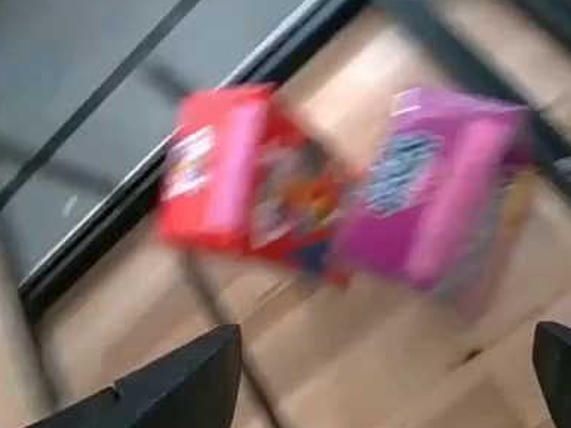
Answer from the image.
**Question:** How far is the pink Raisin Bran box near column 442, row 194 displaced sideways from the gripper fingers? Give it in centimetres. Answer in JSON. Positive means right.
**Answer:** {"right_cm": 2.4}

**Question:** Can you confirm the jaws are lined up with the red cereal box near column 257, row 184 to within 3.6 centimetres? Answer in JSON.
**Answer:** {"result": false}

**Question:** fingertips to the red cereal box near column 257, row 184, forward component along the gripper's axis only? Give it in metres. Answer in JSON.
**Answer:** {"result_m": 0.111}

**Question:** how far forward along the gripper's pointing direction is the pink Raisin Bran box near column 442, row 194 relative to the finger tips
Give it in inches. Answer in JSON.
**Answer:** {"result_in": 3.1}

